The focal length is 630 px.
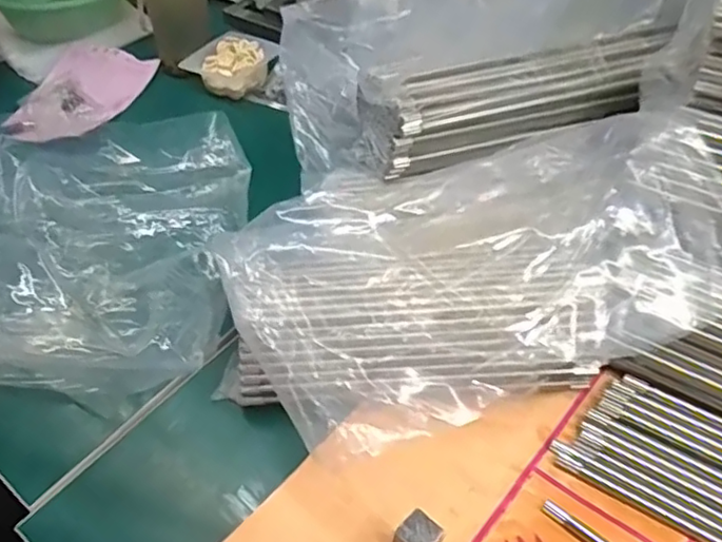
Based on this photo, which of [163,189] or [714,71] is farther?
[163,189]

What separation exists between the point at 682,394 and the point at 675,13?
0.272 metres

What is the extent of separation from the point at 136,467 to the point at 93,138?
0.386 m

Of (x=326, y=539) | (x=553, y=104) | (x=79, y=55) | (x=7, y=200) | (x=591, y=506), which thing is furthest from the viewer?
(x=79, y=55)

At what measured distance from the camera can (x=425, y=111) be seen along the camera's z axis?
0.475 m

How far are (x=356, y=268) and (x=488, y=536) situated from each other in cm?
17.8

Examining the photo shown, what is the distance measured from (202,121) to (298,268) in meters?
0.273

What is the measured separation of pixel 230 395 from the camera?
44.6 cm

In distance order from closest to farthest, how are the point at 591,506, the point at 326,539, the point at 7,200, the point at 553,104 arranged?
1. the point at 326,539
2. the point at 591,506
3. the point at 553,104
4. the point at 7,200

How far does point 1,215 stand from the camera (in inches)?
22.31

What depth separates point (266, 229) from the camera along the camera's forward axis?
17.27 inches

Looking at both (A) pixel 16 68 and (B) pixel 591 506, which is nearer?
(B) pixel 591 506

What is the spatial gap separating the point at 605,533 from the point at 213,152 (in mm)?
444

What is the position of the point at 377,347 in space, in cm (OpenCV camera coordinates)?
(0.8, 5.1, 42.2)

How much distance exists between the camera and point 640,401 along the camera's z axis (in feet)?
1.464

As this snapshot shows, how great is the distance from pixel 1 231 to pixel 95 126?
17.4 cm

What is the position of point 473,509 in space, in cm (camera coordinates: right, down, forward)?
(6.6, 14.7, 39.8)

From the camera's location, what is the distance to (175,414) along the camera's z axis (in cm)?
43.3

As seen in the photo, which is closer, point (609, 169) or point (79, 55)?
point (609, 169)

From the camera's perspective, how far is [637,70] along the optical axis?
0.505m

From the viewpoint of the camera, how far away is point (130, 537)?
0.371 m

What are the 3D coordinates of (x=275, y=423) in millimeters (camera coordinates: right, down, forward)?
(-62, 109, 441)

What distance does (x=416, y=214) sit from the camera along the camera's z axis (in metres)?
0.415
